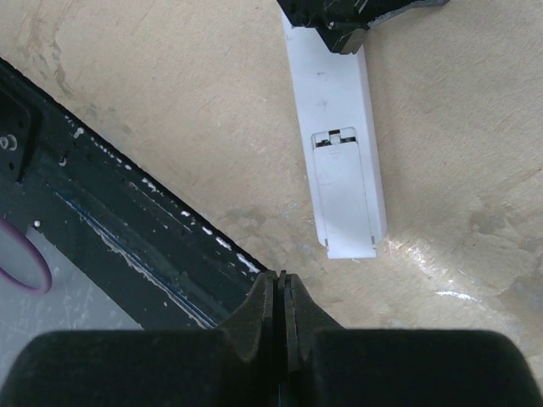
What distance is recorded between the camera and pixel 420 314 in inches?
8.13

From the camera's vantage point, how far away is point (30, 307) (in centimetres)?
36.0

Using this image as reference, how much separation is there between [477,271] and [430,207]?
42mm

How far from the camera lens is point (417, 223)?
0.197 m

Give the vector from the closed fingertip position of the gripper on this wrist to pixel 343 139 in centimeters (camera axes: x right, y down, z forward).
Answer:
(3.2, -6.0, 3.7)

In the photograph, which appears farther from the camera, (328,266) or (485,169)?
(328,266)

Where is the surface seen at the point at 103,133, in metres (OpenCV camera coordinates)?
(-0.126, -0.052, 0.281)

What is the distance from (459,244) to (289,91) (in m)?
0.125

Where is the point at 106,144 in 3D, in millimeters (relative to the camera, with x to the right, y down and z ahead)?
(-124, -44, 282)

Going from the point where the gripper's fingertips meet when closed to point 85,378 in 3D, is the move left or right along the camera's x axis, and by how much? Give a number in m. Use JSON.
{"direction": "left", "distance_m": 0.020}

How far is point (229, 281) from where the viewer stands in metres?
0.256

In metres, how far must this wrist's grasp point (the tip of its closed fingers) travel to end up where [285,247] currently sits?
0.087

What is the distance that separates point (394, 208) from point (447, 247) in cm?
3.4

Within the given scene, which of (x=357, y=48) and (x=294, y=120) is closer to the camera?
(x=357, y=48)

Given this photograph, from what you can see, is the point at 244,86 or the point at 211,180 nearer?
the point at 244,86

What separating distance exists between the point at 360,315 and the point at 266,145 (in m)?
0.119

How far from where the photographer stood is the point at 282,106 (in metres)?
0.215

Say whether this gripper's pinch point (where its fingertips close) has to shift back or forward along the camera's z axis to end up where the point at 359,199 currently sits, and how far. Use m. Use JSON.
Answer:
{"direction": "forward", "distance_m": 0.038}

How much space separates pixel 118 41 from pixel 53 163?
118 mm

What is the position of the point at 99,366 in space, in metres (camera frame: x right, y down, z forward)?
(-0.015, 0.014, 0.032)

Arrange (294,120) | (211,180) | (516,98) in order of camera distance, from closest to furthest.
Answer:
(516,98)
(294,120)
(211,180)

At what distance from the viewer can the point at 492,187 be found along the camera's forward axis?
0.582 feet

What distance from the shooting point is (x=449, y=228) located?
0.190 m

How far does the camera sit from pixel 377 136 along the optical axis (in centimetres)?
19.5

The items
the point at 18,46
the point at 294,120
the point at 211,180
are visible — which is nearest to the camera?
the point at 294,120

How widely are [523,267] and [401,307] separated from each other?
0.066 meters

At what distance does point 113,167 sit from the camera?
280 mm
